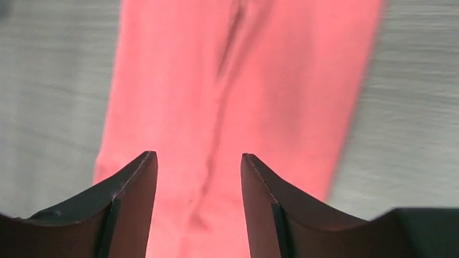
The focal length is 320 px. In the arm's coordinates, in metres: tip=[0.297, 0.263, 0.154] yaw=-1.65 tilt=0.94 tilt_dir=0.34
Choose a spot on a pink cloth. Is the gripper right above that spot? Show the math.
Pink cloth: pixel (247, 30)
Going straight down, the gripper lands at: (278, 136)
Offset right in the picture ≈ -0.028 m
Offset up in the picture ≈ 0.091 m
Picture right, in the arm's axes = (cos(yaw), sin(yaw)) = (cos(-1.65), sin(-1.65)) = (-0.079, -0.997)
Picture up, in the arm's axes = (-sin(yaw), cos(yaw)) = (0.997, -0.079)
Move = offset right * picture right + offset up * picture up = -0.028 * (-0.079, -0.997) + 0.091 * (0.997, -0.079) = (0.093, 0.021) m
New position = tip + move = (0.297, 0.263) + (0.093, 0.021) = (0.390, 0.284) m
Length of the move = sqrt(0.093^2 + 0.021^2) = 0.095 m
Lined up (within 0.02 m)? 0.095 >= 0.02, so no
